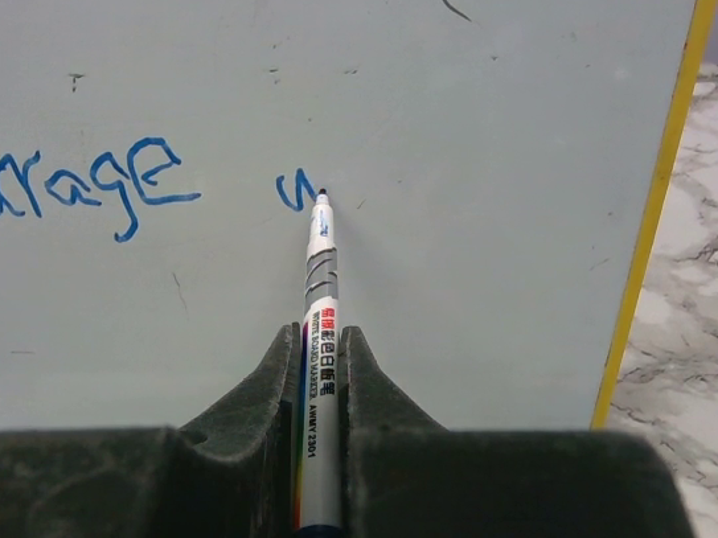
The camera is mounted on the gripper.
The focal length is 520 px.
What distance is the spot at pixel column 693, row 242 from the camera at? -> 41.5cm
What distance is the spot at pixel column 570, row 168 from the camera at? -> 18.6cm
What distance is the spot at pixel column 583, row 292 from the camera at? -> 21.0cm
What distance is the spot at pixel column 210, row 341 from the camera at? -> 23.3cm
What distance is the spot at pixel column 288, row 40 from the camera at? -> 17.0cm
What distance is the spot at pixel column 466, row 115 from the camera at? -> 18.0cm
